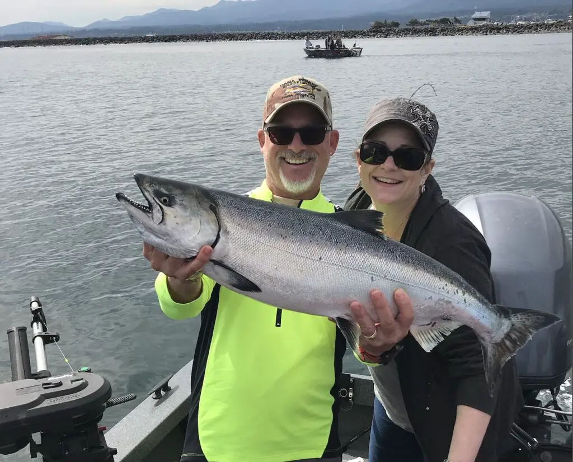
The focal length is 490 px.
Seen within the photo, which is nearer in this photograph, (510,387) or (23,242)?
(510,387)

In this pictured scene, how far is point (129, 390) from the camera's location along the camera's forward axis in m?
7.81

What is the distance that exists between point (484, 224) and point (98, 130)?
2339cm

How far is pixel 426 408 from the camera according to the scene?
2982mm

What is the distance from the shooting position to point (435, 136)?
3.22 m

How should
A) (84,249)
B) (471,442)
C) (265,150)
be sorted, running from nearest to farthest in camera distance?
(471,442), (265,150), (84,249)

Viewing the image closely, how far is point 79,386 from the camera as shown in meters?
3.17

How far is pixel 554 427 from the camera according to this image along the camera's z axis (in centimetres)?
475

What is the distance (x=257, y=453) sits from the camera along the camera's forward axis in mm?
2857

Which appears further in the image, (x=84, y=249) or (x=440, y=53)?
(x=440, y=53)

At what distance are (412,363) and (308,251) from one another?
98cm

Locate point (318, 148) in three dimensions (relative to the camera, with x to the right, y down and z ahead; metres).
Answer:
(0.23, -0.58, 3.44)

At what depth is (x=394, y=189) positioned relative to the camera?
126 inches

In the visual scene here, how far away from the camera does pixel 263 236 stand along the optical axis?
2818 mm

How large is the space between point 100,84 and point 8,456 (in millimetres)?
45863

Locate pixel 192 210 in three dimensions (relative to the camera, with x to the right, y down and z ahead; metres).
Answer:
(-0.53, -0.12, 2.75)

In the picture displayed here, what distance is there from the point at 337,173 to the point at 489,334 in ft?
47.2

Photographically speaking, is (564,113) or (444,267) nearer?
(444,267)

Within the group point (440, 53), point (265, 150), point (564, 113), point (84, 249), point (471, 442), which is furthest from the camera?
point (440, 53)

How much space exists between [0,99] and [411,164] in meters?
40.4

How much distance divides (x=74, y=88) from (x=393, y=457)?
4679 cm

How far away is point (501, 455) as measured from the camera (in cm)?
349

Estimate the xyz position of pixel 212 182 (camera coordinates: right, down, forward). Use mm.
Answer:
(-2478, -1636, 16375)
